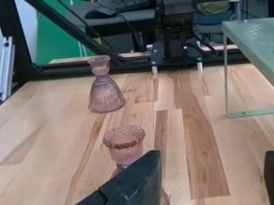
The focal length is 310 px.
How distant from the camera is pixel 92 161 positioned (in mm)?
422

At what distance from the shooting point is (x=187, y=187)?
0.341 m

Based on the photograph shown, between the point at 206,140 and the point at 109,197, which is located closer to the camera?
the point at 109,197

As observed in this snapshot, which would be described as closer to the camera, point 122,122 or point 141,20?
point 122,122

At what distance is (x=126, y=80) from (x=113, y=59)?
0.325 ft

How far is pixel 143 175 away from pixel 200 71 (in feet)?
2.068

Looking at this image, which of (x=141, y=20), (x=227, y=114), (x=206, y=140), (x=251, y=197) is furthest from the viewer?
(x=141, y=20)

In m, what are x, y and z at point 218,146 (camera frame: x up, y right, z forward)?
(-0.061, 0.112, 0.407)

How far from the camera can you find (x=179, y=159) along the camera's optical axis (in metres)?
0.394

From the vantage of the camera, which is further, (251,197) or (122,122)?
(122,122)

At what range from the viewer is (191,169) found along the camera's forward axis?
0.371 metres

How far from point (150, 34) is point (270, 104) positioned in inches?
27.69

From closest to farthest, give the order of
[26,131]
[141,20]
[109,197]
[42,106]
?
1. [109,197]
2. [26,131]
3. [42,106]
4. [141,20]

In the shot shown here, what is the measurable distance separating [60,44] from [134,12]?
0.841 metres

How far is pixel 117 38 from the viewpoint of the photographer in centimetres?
114.1

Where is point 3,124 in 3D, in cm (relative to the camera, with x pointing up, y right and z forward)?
(-4.0, -23.2, 57.7)

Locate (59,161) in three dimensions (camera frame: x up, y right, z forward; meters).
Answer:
(-0.081, -0.104, 0.436)

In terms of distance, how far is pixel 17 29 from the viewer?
2.406 feet

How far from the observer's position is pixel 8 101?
2.242ft

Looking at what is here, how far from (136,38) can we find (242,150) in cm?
80.2

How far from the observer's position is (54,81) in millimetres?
767

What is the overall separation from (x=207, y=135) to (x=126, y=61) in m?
0.388

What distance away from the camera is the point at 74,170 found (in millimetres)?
410
